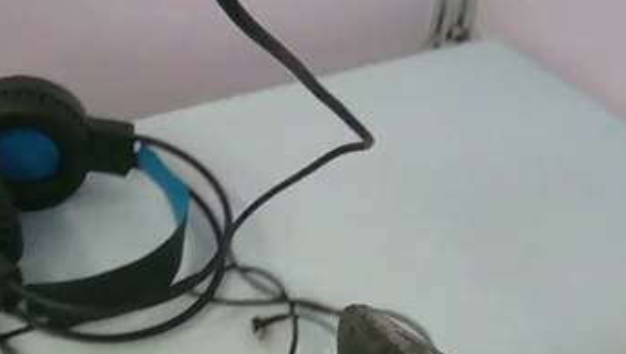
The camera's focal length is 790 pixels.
camera distance the surface at (x=334, y=61) minus the surface at (x=480, y=351) - 0.358 metres
d(the surface at (x=201, y=292), the surface at (x=73, y=119)) - 0.151 metres
the surface at (x=272, y=161) distance to camera - 0.654 metres
